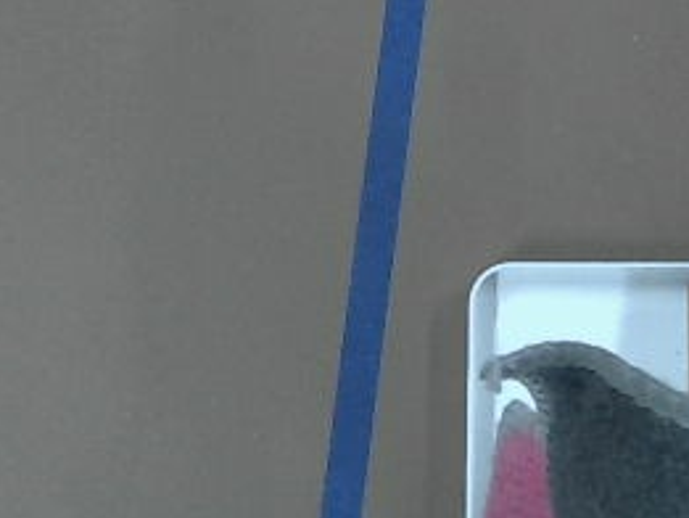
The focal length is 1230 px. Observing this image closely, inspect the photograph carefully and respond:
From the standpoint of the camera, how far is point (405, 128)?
30.6 cm

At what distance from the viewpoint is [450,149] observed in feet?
1.003

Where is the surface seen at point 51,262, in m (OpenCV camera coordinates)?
(-0.070, 0.000, 0.313)

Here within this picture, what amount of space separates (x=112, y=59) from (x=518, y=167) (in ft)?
0.340

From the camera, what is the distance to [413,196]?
30.6 cm

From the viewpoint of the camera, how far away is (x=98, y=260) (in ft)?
1.024

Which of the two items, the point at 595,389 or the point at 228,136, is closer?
the point at 595,389

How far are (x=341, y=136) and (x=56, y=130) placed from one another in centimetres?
6.9

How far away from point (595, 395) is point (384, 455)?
128 millimetres

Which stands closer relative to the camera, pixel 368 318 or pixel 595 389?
pixel 595 389

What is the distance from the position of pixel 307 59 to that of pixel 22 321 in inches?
3.67

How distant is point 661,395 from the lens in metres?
0.174

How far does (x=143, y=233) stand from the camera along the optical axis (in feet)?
1.021

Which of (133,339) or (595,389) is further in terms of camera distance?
(133,339)

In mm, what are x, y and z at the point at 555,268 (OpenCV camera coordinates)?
(52, 3, 302)

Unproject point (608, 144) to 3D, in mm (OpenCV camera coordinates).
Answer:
(66, -29, 303)

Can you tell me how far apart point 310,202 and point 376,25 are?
47 millimetres

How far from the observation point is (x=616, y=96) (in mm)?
302

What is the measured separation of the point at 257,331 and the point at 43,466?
0.060 m

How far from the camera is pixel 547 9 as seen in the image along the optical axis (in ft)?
0.995

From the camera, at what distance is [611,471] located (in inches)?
7.11
